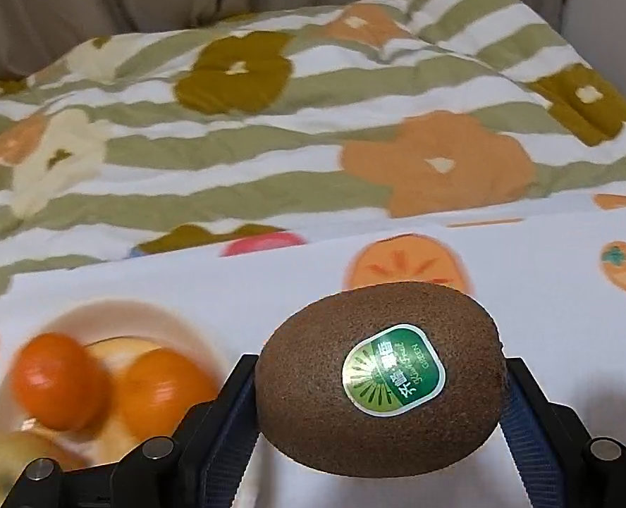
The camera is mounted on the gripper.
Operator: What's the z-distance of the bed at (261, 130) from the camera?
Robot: Close to 70.6 cm.
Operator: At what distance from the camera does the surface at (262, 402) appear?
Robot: Around 10.2 cm.
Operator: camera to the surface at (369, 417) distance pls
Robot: It's roughly 8.7 cm from the lens.
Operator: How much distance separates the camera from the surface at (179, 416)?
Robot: It's 19.8 cm away.
